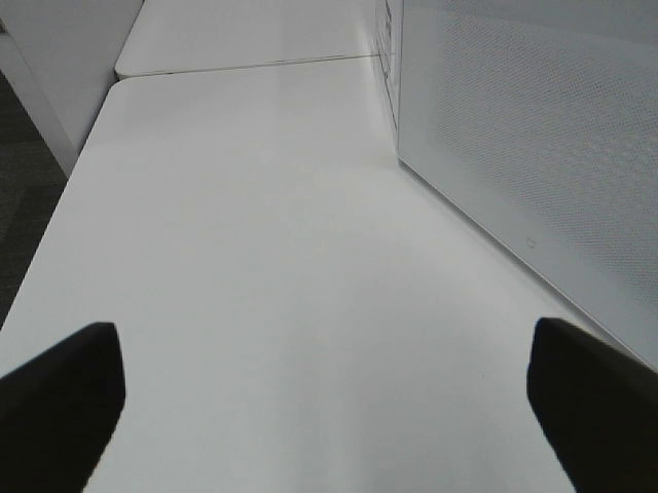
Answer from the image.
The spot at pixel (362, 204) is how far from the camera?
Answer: I'd estimate 50.2 cm.
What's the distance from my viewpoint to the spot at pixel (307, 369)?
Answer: About 38.7 cm.
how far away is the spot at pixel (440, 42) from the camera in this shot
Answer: It's about 41.0 cm away.
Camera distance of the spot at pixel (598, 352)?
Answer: Approximately 9.9 cm.
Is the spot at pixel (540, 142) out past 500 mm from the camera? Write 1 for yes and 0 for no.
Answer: 0
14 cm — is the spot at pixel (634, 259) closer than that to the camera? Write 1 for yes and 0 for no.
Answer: 0
